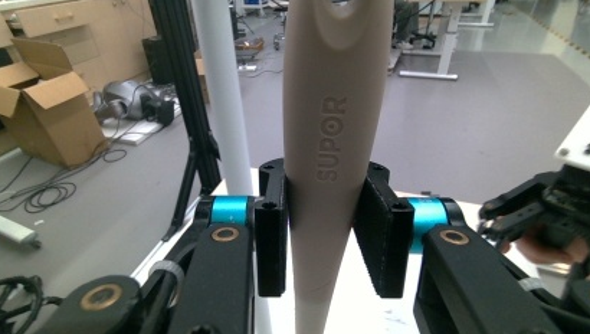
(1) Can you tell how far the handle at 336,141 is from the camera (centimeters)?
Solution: Maybe 8.0 centimeters.
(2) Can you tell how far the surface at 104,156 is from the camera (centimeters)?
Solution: Maybe 197.3 centimeters.
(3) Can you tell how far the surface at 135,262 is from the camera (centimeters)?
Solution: Maybe 128.6 centimeters.
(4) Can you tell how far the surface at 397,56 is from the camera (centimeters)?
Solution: Maybe 327.4 centimeters.
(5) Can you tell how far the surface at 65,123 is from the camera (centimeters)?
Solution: Maybe 176.3 centimeters.
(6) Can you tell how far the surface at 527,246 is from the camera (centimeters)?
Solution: Maybe 30.5 centimeters.
